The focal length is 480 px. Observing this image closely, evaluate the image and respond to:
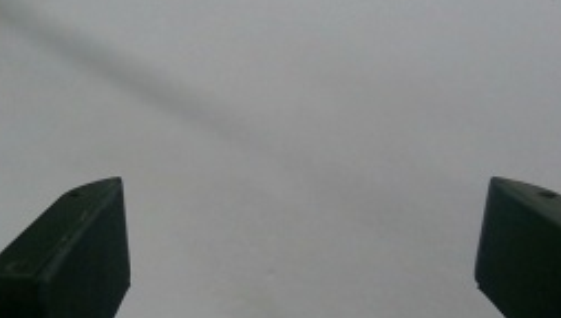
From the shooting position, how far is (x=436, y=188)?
7.81 inches

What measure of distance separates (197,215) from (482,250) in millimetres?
125

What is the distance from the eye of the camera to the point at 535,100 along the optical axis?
217 mm

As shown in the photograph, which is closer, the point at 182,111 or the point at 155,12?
the point at 182,111

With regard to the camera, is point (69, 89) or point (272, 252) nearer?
point (272, 252)

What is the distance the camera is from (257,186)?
0.676 ft

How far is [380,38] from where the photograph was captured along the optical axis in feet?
0.81

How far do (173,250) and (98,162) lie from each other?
0.06 m

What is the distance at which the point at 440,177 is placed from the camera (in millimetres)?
201

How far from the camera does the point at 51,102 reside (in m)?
0.24

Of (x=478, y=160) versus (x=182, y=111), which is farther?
(x=182, y=111)

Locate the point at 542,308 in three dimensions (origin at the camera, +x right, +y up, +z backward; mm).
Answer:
(45, -26, -83)

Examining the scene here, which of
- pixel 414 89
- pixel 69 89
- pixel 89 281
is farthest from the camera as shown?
pixel 69 89

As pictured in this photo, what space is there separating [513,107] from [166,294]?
0.17 metres

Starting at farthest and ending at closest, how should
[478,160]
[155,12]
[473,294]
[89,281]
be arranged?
[155,12] > [478,160] > [473,294] > [89,281]

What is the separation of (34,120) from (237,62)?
0.11 m

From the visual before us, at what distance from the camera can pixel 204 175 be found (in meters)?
0.21

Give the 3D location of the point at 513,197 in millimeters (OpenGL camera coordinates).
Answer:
(43, -7, -90)

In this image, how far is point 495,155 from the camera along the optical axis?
0.20 m

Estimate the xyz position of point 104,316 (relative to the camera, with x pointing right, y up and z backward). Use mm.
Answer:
(-32, -29, -85)

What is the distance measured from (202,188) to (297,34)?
0.323 ft

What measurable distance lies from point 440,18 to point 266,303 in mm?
167

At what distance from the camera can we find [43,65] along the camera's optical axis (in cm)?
25.7
